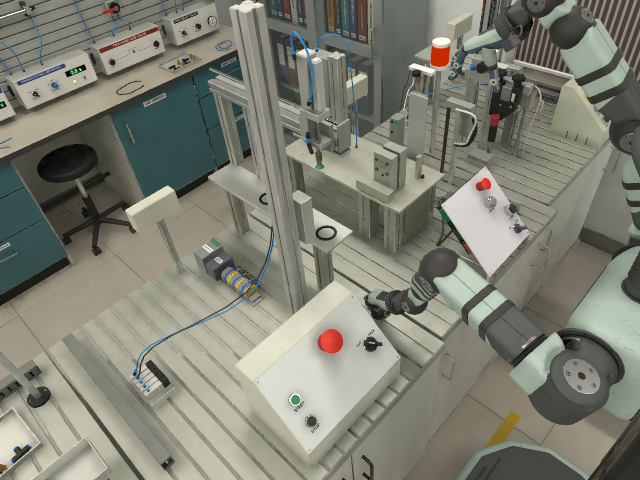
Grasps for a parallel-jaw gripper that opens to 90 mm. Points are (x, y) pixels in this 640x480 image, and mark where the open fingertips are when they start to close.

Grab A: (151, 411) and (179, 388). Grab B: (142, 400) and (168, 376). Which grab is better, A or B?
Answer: B

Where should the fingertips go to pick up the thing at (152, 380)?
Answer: [[137, 394], [166, 373]]

